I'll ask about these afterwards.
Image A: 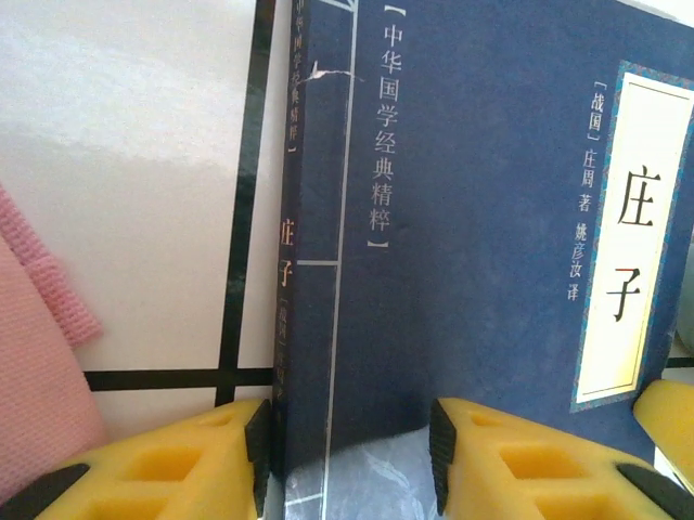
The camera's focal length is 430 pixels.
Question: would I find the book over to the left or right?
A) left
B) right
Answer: B) right

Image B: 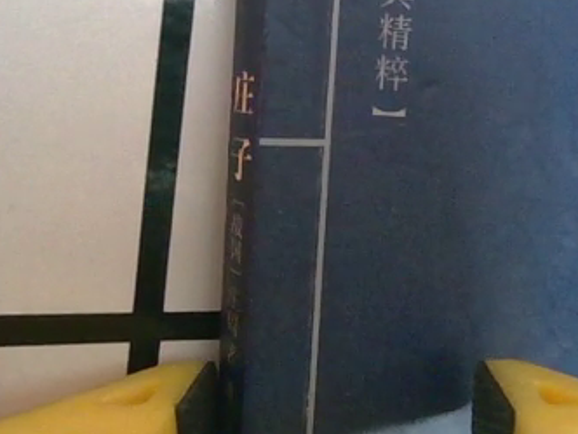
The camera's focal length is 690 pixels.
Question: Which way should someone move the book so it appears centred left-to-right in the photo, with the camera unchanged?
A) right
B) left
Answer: B) left

